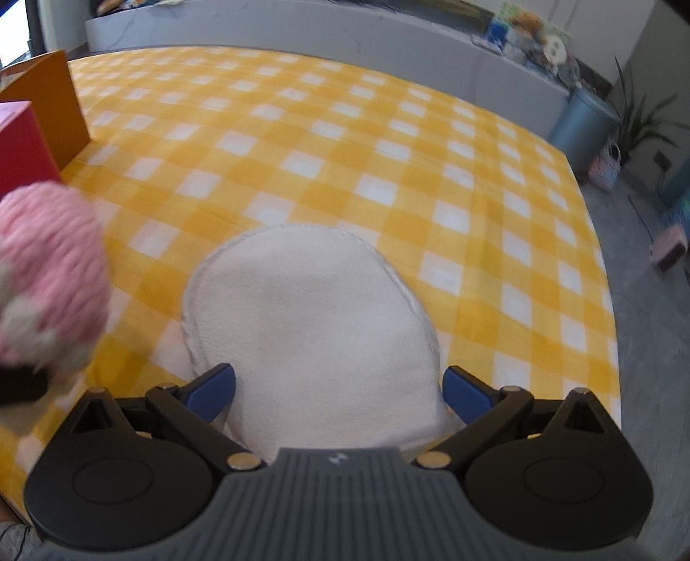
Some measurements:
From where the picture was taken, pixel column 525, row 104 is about 1160 mm away.
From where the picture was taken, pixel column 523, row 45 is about 995 mm away.
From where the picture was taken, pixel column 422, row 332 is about 174 mm away.
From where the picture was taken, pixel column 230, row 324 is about 163 mm away.
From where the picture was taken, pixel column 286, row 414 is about 130 mm away.
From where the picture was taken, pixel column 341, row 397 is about 136 mm away.
